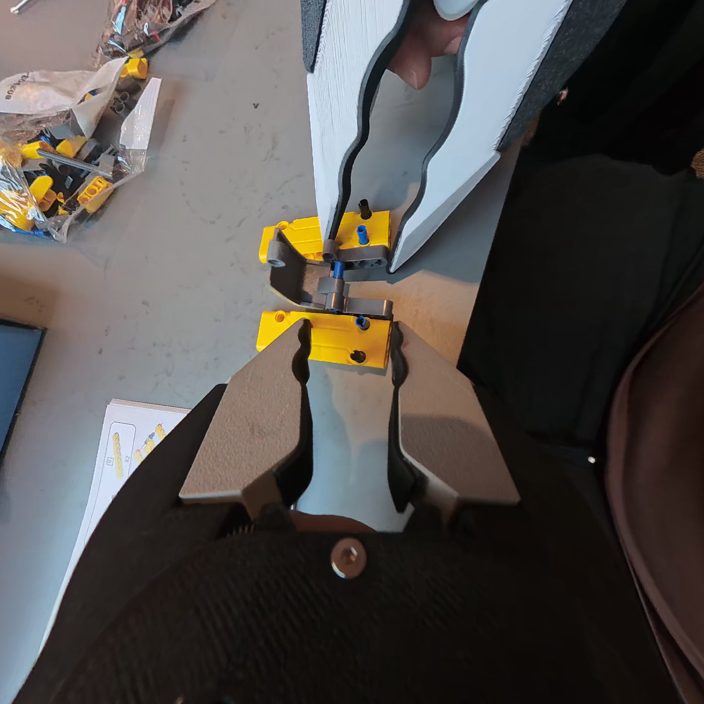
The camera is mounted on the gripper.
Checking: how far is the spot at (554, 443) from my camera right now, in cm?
About 23.4 centimetres.
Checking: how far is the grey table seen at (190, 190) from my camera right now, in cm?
About 19.1 centimetres.
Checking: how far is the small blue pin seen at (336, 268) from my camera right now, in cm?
About 14.7 centimetres.
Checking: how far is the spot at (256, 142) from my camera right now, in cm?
About 18.6 centimetres.
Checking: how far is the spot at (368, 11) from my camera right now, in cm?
About 9.5 centimetres.
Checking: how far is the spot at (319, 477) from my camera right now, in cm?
About 15.5 centimetres.
